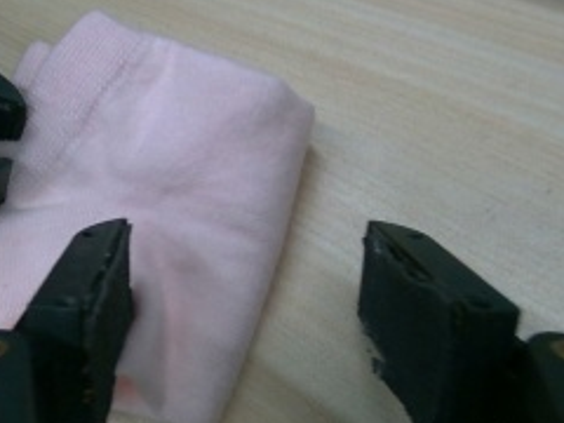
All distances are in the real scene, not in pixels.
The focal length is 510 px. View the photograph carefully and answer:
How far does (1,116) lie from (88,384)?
88 mm

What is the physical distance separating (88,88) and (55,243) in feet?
0.123

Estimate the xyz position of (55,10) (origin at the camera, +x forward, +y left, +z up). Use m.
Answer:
(0.183, 0.085, 0.076)

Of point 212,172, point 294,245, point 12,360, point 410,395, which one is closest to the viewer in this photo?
point 12,360

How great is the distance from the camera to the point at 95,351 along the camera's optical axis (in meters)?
0.064

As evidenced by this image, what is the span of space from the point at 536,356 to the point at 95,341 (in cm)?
5.6

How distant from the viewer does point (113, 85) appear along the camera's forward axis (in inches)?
4.43

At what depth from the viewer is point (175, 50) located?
11.2 cm

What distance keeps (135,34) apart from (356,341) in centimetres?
8.5

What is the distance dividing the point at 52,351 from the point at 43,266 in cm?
4.4

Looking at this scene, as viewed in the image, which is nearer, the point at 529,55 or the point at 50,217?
the point at 50,217

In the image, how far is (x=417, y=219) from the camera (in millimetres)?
126

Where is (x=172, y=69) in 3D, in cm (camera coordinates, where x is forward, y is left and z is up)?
(11.1, 2.4, 3.1)

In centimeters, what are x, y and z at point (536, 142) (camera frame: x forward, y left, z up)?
(13.1, -5.9, 1.6)

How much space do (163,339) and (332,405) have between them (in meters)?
0.039

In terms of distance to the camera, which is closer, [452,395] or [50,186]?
[452,395]

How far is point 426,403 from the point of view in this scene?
0.075 metres

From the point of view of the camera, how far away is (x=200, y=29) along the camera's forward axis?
0.166 m

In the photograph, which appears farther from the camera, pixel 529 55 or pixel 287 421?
pixel 529 55

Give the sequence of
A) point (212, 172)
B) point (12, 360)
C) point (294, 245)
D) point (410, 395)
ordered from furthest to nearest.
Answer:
1. point (294, 245)
2. point (212, 172)
3. point (410, 395)
4. point (12, 360)

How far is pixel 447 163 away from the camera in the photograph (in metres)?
0.132

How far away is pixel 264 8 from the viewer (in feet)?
0.542

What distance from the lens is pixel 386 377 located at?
8.7cm
